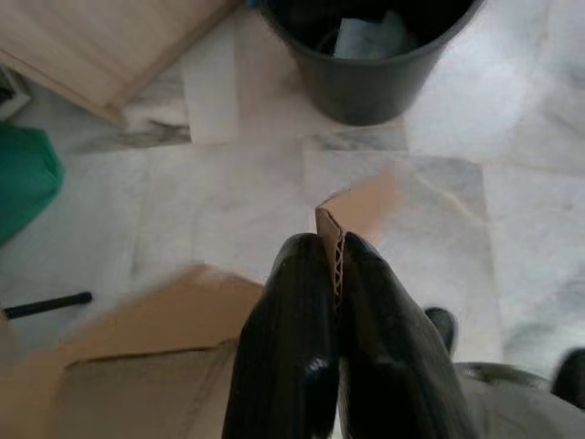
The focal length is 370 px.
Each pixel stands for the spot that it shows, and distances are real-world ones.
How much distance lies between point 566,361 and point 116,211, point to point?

About 35.1 inches

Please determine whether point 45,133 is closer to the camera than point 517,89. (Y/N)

N

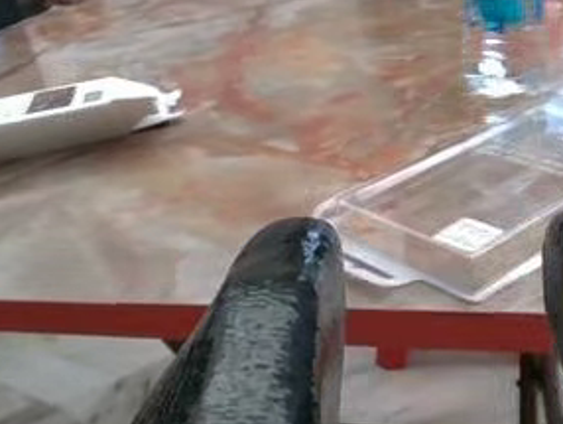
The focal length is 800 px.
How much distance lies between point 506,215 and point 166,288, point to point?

About 5.9 inches

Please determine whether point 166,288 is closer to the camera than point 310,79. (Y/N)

Y

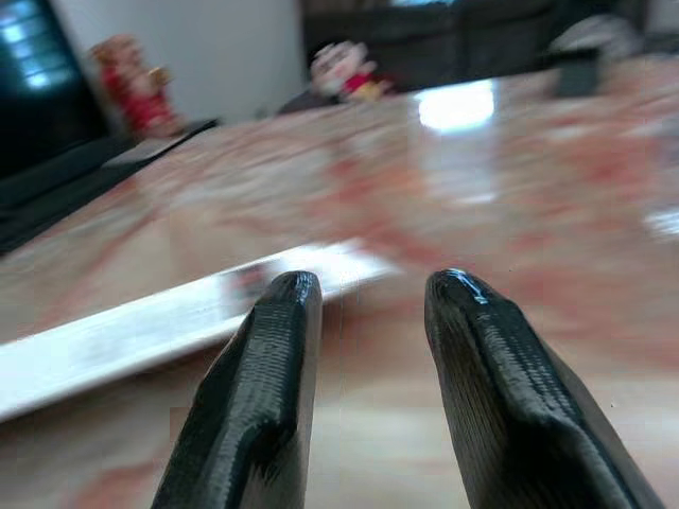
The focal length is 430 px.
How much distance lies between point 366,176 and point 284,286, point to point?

About 15.8 inches

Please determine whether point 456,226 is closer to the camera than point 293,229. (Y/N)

Y

